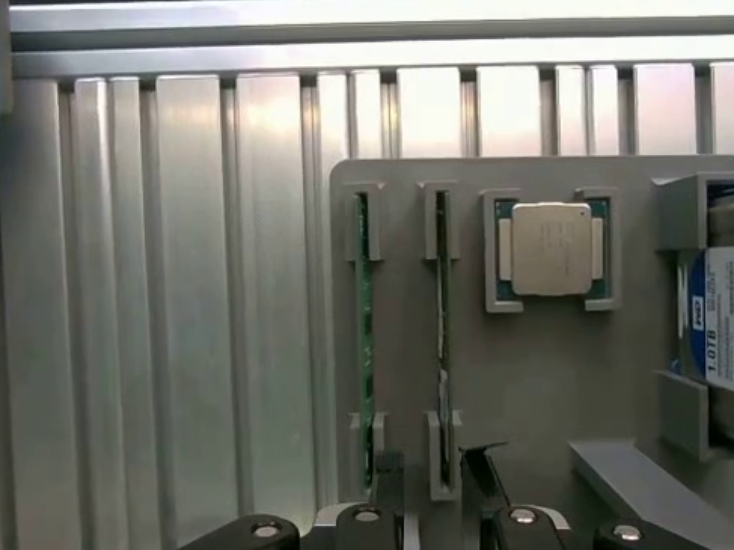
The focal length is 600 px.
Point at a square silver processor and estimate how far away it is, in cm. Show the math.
Position in the image: (550, 232)
Endpoints: (553, 202), (553, 294)
Size in pixels = 294 - 202 = 92 px
True size ≈ 4.3 cm
Depth = focal length * true size / size in pixels = 600 * 4.3 / 92 = 28.0 cm
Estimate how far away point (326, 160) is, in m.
0.295
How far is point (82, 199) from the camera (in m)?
0.292
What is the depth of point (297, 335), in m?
0.296
